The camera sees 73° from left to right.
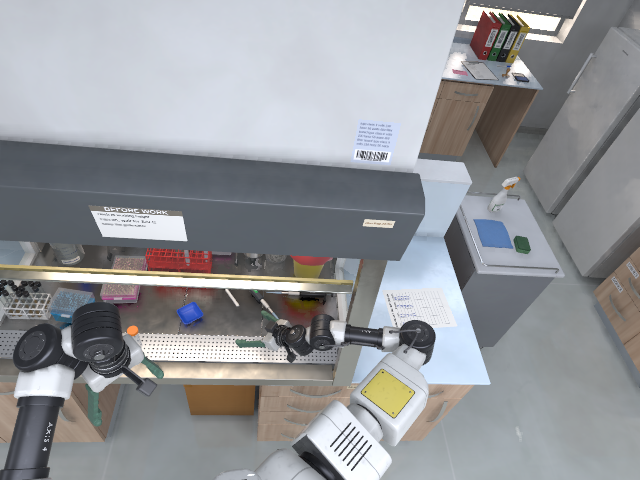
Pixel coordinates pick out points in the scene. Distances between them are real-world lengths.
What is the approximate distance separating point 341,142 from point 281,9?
308mm

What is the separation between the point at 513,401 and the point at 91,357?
2646 mm

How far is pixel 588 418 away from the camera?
2.650 m

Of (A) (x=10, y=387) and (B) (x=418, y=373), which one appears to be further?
(A) (x=10, y=387)

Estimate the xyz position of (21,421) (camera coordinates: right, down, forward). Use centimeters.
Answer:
(-43.9, 26.7, 63.1)

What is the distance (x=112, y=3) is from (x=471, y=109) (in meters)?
3.538

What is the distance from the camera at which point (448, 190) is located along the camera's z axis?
79.51 inches

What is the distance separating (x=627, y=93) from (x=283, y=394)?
10.417 ft

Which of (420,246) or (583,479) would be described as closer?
(420,246)

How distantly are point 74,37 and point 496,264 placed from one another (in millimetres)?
1963

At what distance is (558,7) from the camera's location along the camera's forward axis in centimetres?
385.8

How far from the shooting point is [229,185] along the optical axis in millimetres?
957

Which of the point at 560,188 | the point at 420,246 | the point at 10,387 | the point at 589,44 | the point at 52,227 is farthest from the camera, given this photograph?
the point at 589,44

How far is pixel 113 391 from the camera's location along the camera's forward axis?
217.8cm

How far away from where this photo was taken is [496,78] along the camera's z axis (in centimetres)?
365.5

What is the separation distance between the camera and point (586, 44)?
4.157m

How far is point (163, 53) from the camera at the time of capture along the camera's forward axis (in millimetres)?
857

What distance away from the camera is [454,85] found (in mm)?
3621

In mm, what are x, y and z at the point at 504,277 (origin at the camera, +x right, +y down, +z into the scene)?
(943, 192, 2193)

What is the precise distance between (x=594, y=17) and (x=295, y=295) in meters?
4.114

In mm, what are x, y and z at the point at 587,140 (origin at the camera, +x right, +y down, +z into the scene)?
(2140, -796, 3433)

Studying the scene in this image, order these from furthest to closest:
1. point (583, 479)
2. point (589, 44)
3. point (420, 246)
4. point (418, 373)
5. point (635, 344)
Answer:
point (589, 44) → point (635, 344) → point (583, 479) → point (420, 246) → point (418, 373)

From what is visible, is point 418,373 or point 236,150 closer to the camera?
point 236,150
